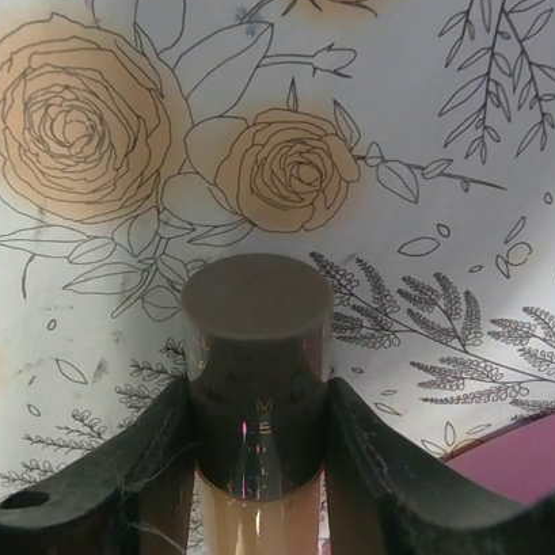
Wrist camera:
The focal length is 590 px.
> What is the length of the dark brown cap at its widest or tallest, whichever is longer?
2.1 inches
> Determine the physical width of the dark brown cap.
1.1 inches
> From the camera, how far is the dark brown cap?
4.5 inches
